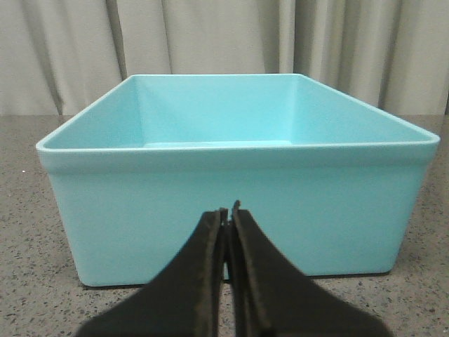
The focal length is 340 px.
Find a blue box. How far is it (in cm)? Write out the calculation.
Location: (239, 175)
Edges: (51, 184), (428, 166)
Apparent size = √((428 − 51)² + (184 − 166)²) = 377 px
Physical size ≈ 21.9 cm
Distance = focal length × physical size / apparent size = 340 × 21.9 / 377 = 19.8 cm
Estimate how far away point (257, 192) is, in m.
0.206
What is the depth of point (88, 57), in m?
0.631
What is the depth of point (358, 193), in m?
0.211
